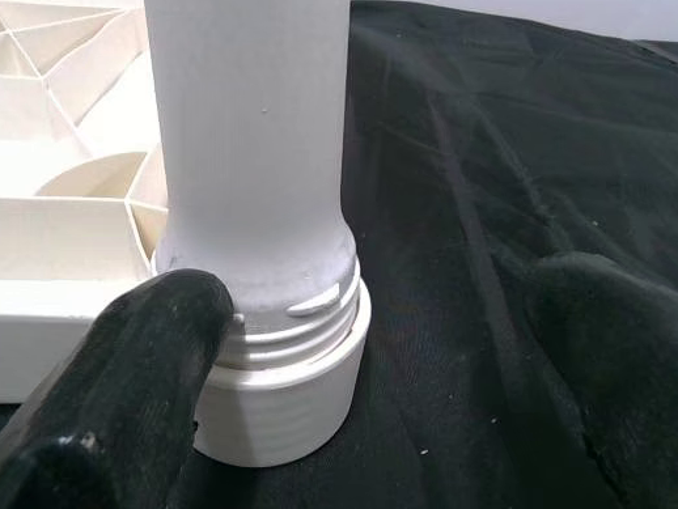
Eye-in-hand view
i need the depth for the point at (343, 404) 128 mm
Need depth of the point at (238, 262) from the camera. 100 mm
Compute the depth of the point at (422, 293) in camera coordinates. 176 mm
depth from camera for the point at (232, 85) 81 mm
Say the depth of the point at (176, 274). 86 mm
